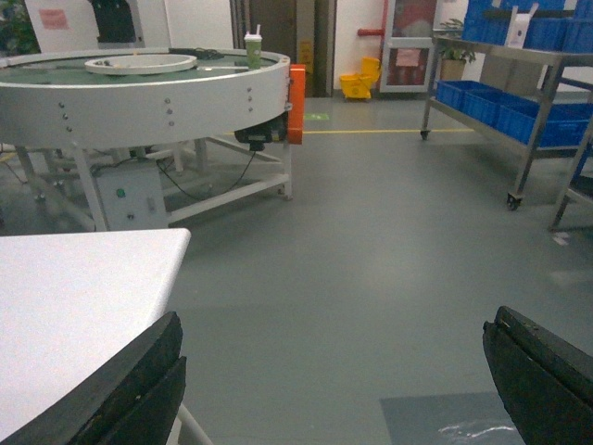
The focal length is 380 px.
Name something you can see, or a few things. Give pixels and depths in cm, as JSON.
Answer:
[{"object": "white tabletop", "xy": [75, 307], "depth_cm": 47.9}]

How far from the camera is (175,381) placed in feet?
0.320

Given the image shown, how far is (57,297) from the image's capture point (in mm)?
498

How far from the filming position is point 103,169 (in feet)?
5.303

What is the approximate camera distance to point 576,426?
0.074 m

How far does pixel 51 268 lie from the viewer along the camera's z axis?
55.2cm

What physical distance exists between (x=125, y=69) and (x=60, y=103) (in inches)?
23.51

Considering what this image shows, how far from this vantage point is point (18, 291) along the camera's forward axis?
50.9cm

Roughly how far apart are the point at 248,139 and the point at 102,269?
1676 millimetres

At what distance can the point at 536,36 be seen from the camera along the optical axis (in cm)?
241.1

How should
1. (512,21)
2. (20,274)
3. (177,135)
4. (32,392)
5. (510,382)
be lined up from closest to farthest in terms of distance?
(510,382) < (32,392) < (20,274) < (177,135) < (512,21)

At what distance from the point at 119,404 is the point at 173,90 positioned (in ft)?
5.254

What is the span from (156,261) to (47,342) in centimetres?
17.3

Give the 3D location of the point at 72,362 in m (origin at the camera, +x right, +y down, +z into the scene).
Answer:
(-0.251, 0.141, 0.403)

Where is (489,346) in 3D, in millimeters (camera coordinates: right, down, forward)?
(50, 31, 103)

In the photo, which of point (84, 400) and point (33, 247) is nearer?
point (84, 400)

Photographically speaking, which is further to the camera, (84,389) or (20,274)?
(20,274)

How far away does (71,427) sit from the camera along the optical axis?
6.2cm
